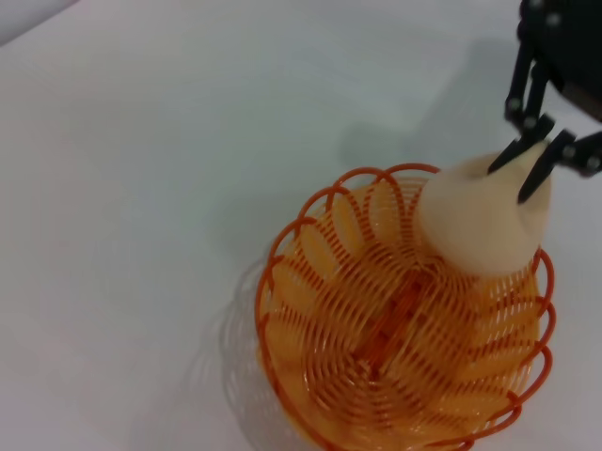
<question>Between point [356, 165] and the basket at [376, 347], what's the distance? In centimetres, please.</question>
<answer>13.9 centimetres</answer>
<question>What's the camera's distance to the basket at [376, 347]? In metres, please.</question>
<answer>0.317 metres</answer>
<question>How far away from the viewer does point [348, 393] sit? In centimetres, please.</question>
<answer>30.4 centimetres</answer>
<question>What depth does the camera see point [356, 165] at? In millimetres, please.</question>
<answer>403 millimetres</answer>
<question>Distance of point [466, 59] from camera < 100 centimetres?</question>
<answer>yes</answer>
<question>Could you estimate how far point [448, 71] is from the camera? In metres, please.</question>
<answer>0.477 metres</answer>
